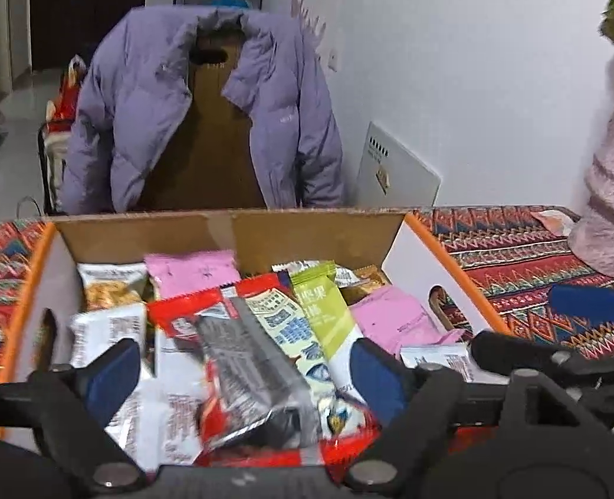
Question: What distance is the spot at pixel (387, 246) from the camera at? Answer in a sentence.
Answer: The camera is 44 centimetres from the spot at pixel (387, 246).

Question: Is the distance from the camera to the cardboard box seen at (451, 269) greater than the distance to the spot at pixel (102, 479)?
Answer: yep

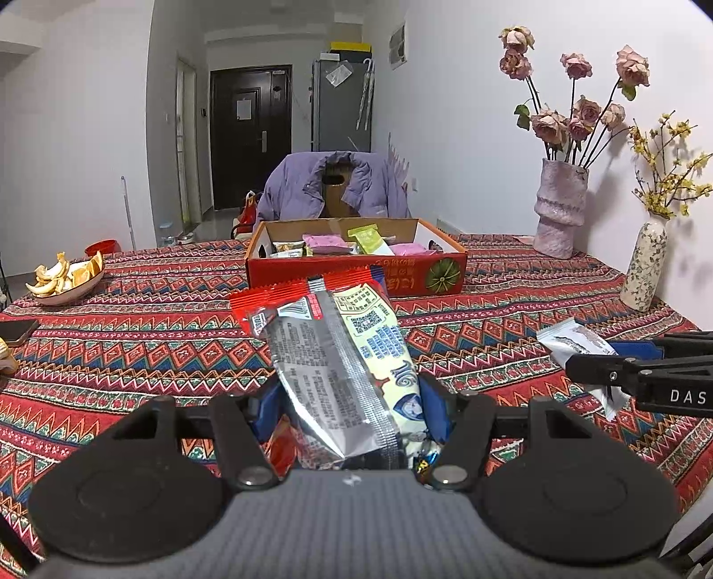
Question: What distance is the spot at pixel (433, 178) from the camera at? Answer in a sentence.
Answer: The camera is 171 centimetres from the spot at pixel (433, 178).

Question: Is the distance from the camera to the spot at pixel (147, 46) greater than the distance to the purple jacket seen at (296, 185)?
Answer: yep

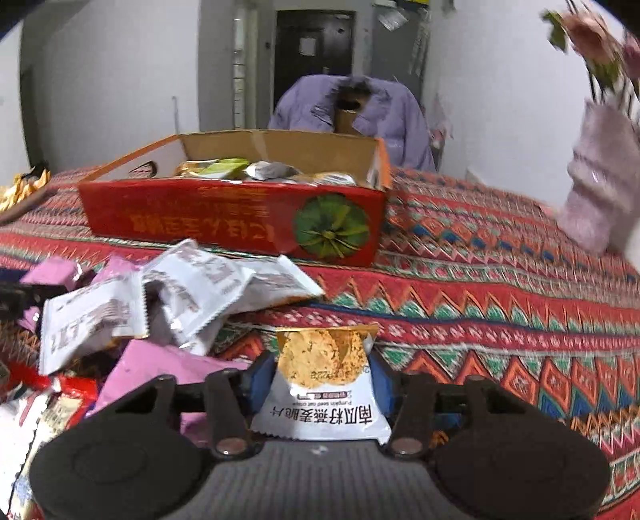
Question: What distance is the spot at pixel (160, 167) from the camera at? Answer in a sentence.
Answer: The camera is 37 centimetres from the spot at pixel (160, 167).

Question: Is the distance from the camera to the spot at pixel (199, 109) greater than the distance to the spot at pixel (405, 205)?
Answer: yep

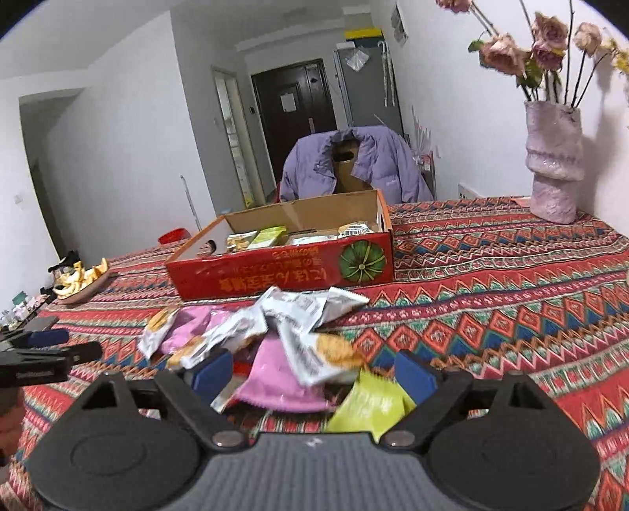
Question: What distance is the green packet seen at (369, 401) from the camera at? Answer in a sentence.
Answer: The camera is 20 centimetres from the green packet seen at (369, 401).

Question: Is the distance from the camera to the pink packet seen at (275, 377) greater than the distance to the red cardboard box seen at (283, 271)?
Answer: nope

